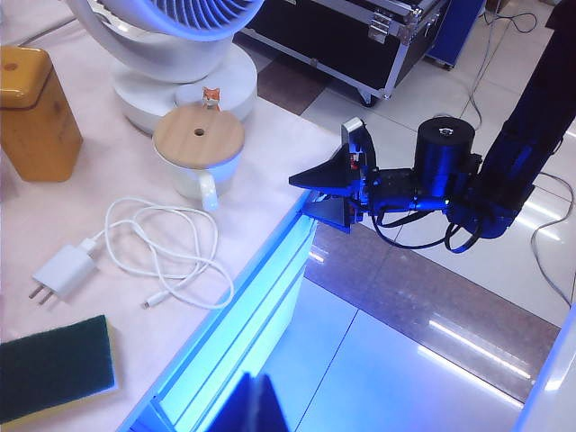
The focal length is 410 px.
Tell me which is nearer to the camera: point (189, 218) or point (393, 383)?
point (189, 218)

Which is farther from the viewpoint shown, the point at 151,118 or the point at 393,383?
the point at 393,383

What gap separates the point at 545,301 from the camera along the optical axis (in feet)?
4.497

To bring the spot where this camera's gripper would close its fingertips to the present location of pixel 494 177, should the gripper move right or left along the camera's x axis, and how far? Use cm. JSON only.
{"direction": "right", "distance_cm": 21.7}

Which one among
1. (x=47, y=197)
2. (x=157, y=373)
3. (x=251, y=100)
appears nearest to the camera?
(x=157, y=373)

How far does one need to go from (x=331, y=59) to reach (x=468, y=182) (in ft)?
4.907

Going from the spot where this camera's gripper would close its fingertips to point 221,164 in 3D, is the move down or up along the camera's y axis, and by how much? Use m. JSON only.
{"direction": "up", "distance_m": 0.098}

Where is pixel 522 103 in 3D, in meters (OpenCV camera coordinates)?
(0.202, -0.102, 0.367)

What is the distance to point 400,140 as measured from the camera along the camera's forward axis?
1798 mm

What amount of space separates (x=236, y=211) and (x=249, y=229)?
3.2cm

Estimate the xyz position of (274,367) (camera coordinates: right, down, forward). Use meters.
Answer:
(-0.060, 0.419, 1.138)

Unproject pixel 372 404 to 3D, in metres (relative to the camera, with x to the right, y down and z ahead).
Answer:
(0.207, 0.508, 1.112)

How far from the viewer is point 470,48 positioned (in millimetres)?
2337

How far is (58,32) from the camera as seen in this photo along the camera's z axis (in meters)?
0.701

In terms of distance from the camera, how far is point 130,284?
0.445 meters

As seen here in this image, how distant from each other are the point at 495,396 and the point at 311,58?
1.494m

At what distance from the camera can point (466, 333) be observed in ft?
4.151

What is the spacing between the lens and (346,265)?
1358 millimetres

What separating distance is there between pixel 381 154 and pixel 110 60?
1.250 metres

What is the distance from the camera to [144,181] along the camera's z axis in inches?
20.97

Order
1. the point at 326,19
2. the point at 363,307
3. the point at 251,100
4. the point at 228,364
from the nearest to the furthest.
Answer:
the point at 251,100, the point at 228,364, the point at 363,307, the point at 326,19

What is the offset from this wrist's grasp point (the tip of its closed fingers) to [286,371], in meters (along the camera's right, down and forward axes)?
(-0.016, 0.390, 1.042)

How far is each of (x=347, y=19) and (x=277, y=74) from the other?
0.450 m

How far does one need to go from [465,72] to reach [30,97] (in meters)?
2.212

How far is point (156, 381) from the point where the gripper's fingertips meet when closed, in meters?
0.345

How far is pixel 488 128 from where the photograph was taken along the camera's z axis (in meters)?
1.919
